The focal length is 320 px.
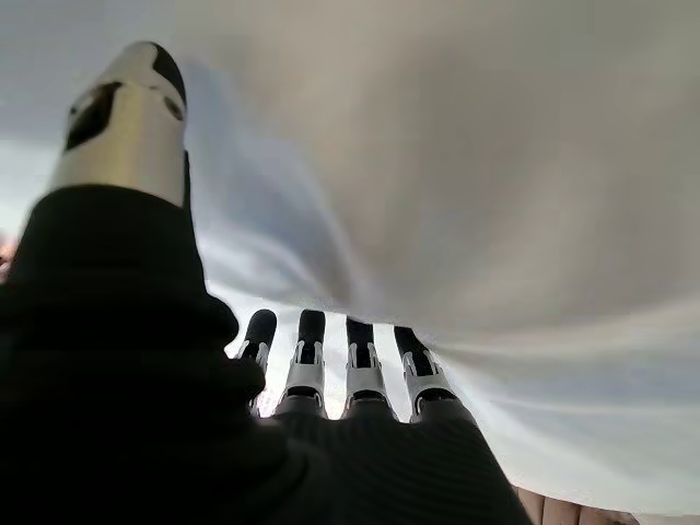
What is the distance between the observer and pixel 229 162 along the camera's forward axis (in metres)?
0.124
